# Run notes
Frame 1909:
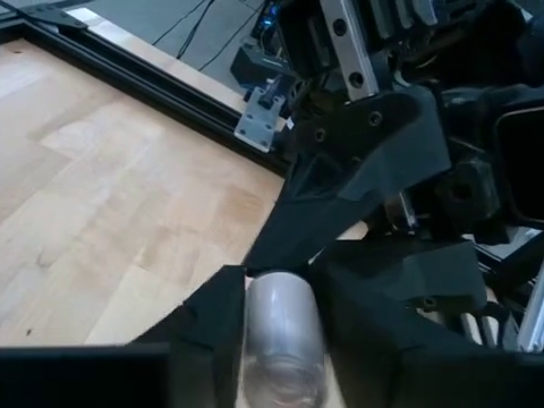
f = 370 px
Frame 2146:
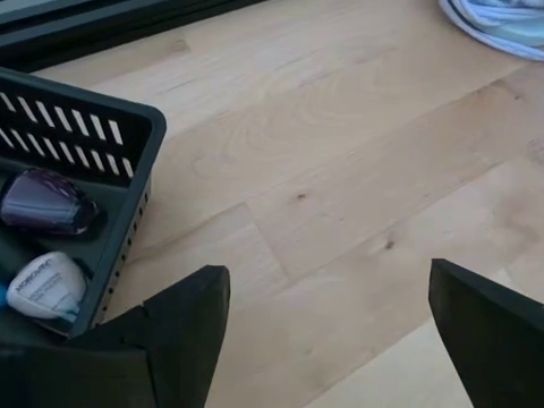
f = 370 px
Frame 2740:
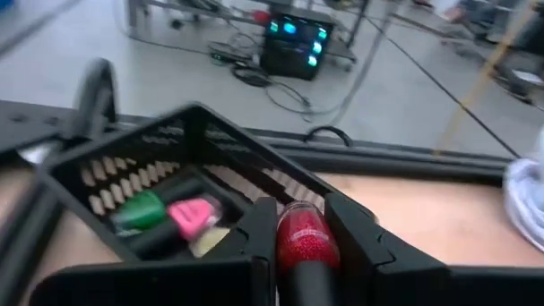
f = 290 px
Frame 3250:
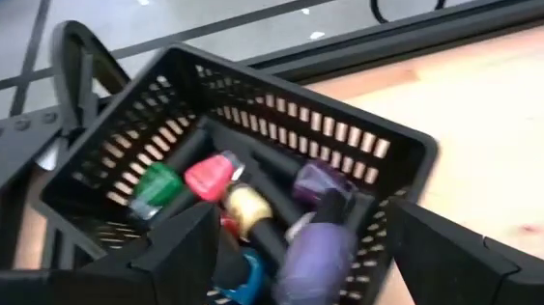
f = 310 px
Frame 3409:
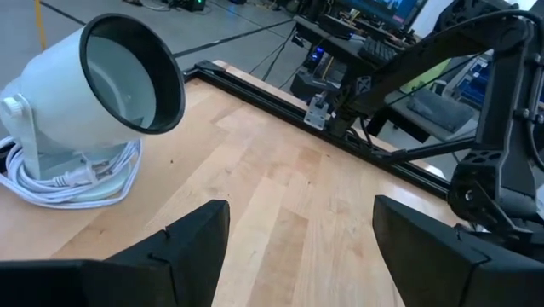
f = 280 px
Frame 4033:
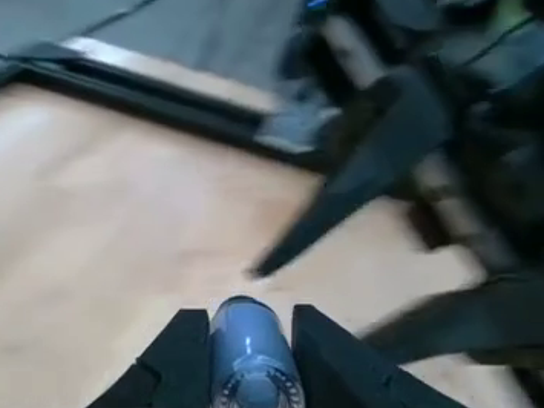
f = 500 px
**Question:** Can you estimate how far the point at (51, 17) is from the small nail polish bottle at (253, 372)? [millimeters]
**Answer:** 3397

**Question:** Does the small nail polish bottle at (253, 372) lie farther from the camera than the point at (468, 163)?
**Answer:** no

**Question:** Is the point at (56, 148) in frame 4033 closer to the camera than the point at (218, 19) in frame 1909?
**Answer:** yes

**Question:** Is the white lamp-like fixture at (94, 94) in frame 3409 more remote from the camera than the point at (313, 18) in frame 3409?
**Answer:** no

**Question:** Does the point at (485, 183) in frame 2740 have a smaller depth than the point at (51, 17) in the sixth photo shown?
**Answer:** yes

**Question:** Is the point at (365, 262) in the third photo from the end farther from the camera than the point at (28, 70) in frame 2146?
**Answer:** no

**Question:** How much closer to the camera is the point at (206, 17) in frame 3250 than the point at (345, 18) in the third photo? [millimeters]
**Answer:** 1722

